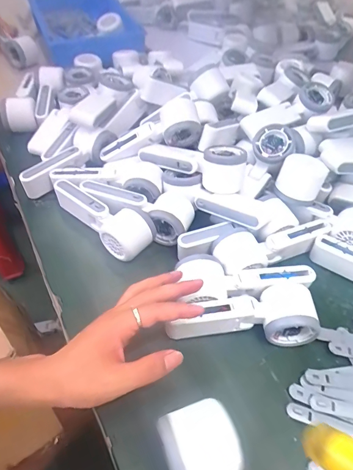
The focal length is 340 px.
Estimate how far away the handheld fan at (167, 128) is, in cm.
54.7
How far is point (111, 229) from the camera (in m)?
0.452
